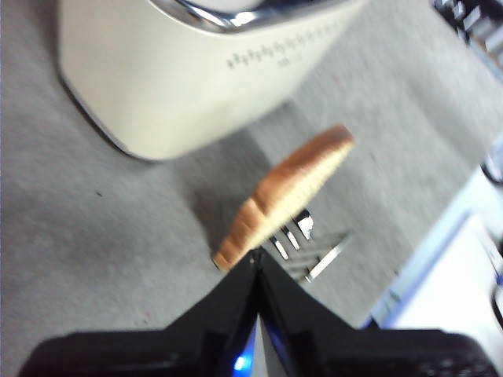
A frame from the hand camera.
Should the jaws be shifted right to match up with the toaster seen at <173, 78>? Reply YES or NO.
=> NO.
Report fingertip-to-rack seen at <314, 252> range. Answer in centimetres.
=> 26.7 centimetres.
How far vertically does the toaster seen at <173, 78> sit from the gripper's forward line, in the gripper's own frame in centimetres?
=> 5.7 centimetres up.
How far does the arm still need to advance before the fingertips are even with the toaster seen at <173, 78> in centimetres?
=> 13.7 centimetres.
